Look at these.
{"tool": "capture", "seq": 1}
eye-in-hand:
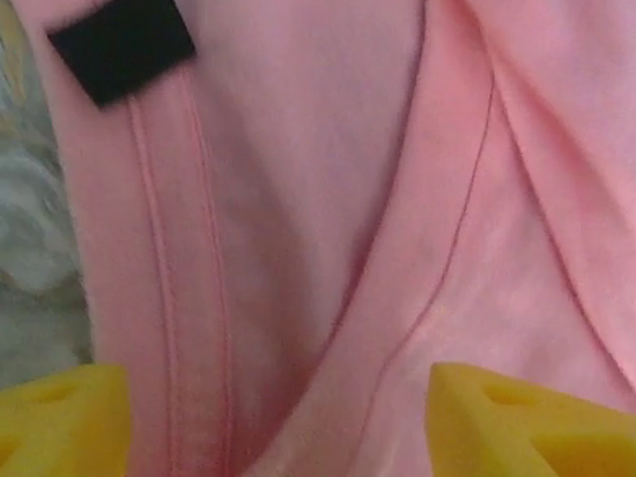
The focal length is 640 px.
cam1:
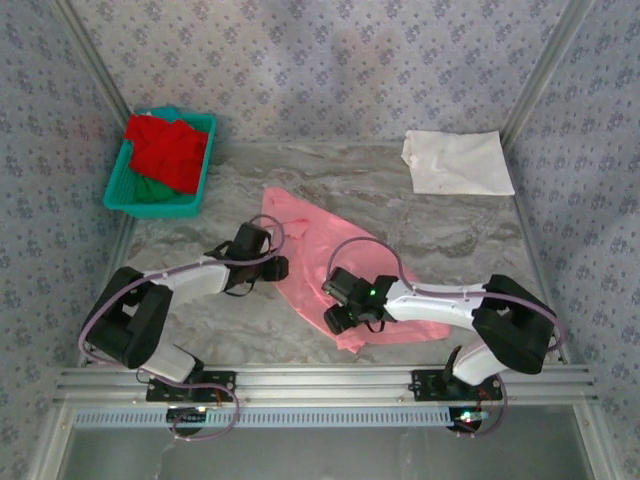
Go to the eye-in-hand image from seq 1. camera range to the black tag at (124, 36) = 10.4cm.
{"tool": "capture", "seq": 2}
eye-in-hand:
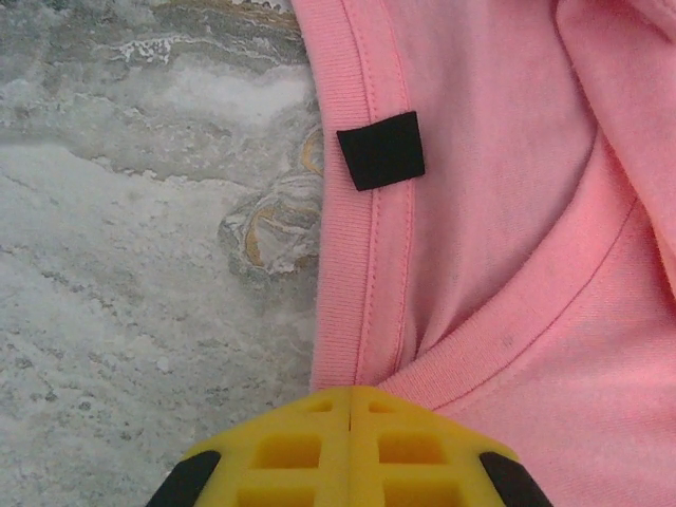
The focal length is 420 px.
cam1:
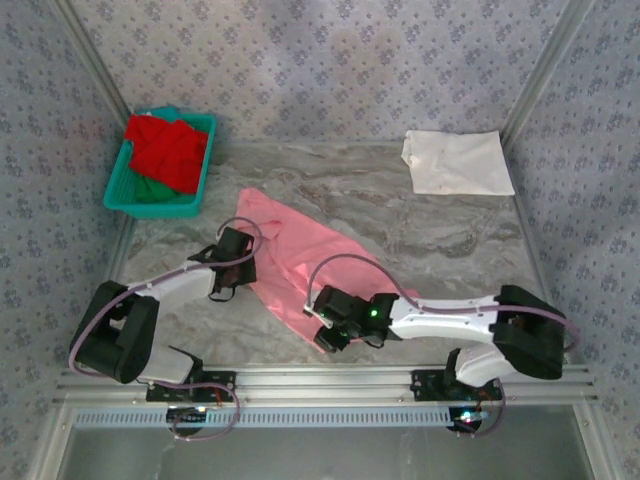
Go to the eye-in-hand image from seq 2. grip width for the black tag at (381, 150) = 1.9cm.
